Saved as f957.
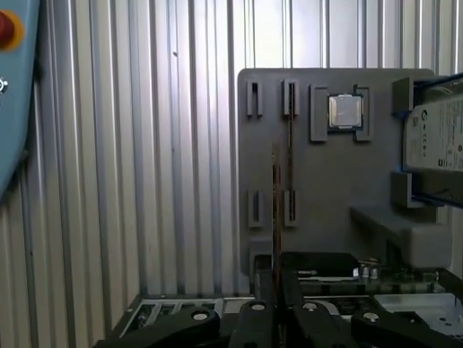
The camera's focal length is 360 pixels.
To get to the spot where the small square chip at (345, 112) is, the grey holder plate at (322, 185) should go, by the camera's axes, 19 mm to the right, 73 mm up and 16 mm back.
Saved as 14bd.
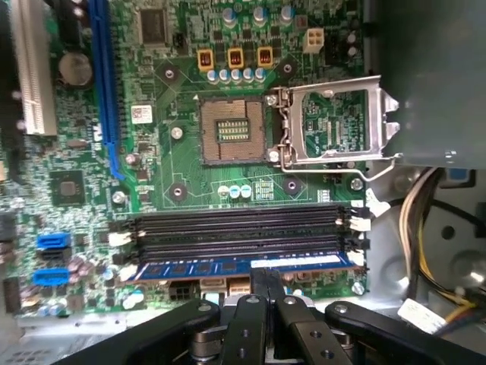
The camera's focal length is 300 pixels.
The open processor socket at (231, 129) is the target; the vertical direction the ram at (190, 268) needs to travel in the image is up.
